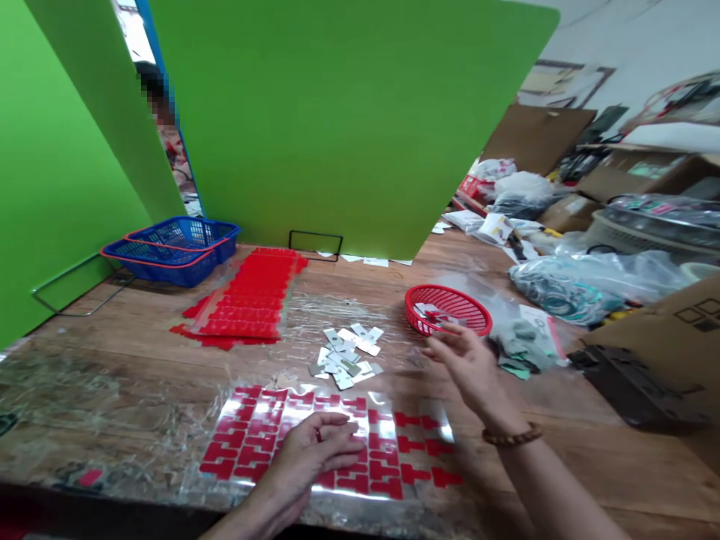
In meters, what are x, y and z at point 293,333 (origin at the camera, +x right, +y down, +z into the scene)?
(-0.125, 0.159, 0.432)

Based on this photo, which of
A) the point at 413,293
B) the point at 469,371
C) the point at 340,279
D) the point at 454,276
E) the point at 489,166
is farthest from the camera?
the point at 489,166

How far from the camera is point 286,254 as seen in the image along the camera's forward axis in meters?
0.642

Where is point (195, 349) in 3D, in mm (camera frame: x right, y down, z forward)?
(-275, 176, 363)

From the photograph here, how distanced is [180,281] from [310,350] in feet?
1.081

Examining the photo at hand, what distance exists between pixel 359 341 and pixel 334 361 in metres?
0.071

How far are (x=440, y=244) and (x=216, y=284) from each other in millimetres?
794

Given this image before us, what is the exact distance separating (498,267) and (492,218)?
1.153 ft

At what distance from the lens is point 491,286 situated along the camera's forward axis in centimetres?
74.8

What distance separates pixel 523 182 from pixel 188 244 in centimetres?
156.4

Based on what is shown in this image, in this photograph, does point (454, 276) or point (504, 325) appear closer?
point (504, 325)

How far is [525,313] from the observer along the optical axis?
65.4 cm

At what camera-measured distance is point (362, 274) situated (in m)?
0.657

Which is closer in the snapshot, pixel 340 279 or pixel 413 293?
pixel 413 293

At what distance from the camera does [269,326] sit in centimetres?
42.6

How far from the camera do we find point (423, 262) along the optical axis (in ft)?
2.581

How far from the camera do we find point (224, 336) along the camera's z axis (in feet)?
1.278

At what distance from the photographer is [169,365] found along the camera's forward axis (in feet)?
1.089

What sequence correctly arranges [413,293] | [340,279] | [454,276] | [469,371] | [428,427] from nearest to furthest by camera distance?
[469,371] → [428,427] → [413,293] → [340,279] → [454,276]

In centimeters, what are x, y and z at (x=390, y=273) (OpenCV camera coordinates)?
(8.3, 1.2, 69.1)

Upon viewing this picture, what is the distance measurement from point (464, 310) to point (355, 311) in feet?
0.805

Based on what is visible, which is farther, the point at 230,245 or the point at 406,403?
the point at 230,245

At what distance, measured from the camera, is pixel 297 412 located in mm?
321
